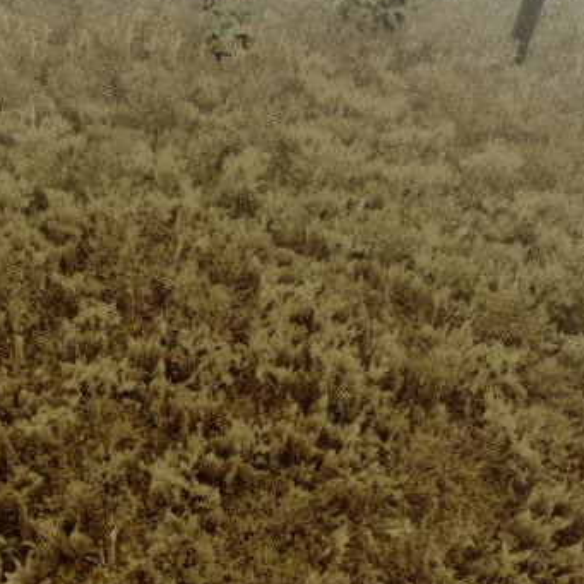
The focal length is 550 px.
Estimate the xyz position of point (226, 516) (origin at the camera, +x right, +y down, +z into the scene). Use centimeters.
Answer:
(-42, 139, 338)

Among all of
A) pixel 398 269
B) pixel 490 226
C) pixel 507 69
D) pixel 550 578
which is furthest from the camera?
pixel 507 69

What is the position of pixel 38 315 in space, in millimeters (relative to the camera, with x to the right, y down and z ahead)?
(-2010, 188, 4146)

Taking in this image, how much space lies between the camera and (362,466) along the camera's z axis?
3.82 meters

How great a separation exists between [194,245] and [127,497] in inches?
101

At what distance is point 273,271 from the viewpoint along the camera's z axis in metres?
5.07

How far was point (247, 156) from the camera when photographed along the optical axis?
6185 millimetres

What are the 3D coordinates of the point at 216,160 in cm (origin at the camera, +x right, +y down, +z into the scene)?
(-91, -155, 637)

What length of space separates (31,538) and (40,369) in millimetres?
1421

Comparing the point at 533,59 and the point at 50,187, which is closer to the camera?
the point at 50,187

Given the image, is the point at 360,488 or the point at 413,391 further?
the point at 413,391

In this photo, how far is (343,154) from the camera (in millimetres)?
6515

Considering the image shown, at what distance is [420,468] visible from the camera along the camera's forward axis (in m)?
3.89

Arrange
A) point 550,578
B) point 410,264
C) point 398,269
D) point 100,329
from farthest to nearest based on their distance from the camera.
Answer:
point 410,264
point 398,269
point 100,329
point 550,578

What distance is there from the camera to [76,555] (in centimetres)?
327

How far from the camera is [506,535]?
12.0 feet

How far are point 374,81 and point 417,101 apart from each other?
2.71 feet

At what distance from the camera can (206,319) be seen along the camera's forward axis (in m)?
4.46

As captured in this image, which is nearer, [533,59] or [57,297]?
[57,297]

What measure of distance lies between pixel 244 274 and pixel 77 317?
169 centimetres

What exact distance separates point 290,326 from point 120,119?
14.5 feet

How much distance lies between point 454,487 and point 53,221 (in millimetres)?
4131

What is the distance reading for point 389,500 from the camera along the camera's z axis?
3977mm
